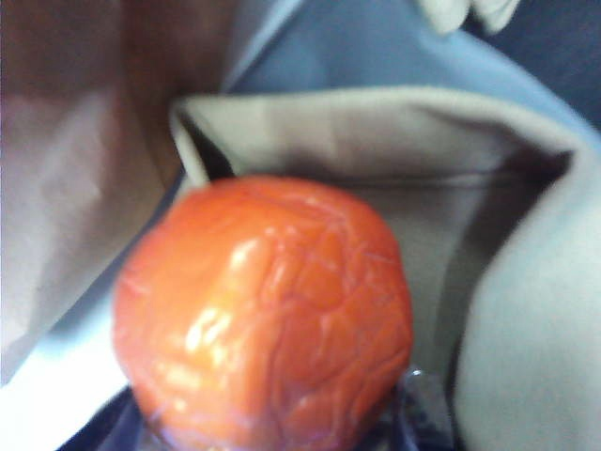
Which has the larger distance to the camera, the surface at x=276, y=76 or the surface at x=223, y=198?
The surface at x=276, y=76.
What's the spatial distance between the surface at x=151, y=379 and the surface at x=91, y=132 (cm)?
About 7.9 cm.
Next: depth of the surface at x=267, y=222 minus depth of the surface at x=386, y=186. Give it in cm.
About -5.9 cm.
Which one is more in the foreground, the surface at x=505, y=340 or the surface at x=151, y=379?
The surface at x=151, y=379.
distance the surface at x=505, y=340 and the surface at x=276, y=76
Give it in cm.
About 12.1 cm.
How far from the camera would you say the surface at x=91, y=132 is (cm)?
About 12.5 cm.
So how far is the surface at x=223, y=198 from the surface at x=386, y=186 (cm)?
About 6.8 cm.
